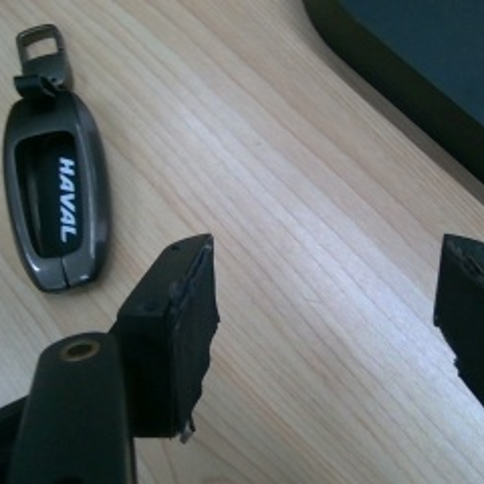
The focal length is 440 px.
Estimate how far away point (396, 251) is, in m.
0.186
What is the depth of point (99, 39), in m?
0.219
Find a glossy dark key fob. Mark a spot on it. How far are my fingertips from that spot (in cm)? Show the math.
Where the fingertips would meet: pixel (324, 267), depth ≈ 11.2 cm
Glossy dark key fob: pixel (53, 166), depth ≈ 18.3 cm
Ahead = object depth - fingertip depth = 18.3 - 11.2 = 7.1 cm
Right of the fingertips ≈ -10.8 cm
Down from the fingertips ≈ -3.8 cm
Straight-line distance = sqrt(ahead^2 + right^2 + down^2) = sqrt(7.1^2 + (-10.8)^2 + (-3.8)^2) = 13.5 cm
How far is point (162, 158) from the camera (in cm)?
19.9
